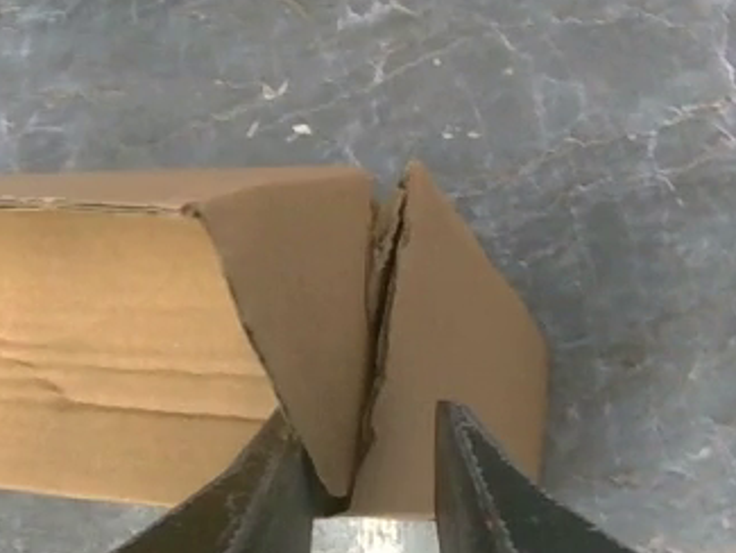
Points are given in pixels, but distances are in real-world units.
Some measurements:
Give an estimate of the distance between point (x=521, y=103) and point (x=651, y=200). 6.4 cm.
distance from camera to point (x=66, y=87)? 42.7 cm.
Give me the depth of point (x=116, y=411). 15.9 cm.
How far does the camera sit from point (x=646, y=14)? 33.6 cm.
whats closer to the camera point (x=463, y=468) or point (x=521, y=103) Point (x=463, y=468).
Work out how far point (x=680, y=198) is from point (x=66, y=87). 28.6 cm.
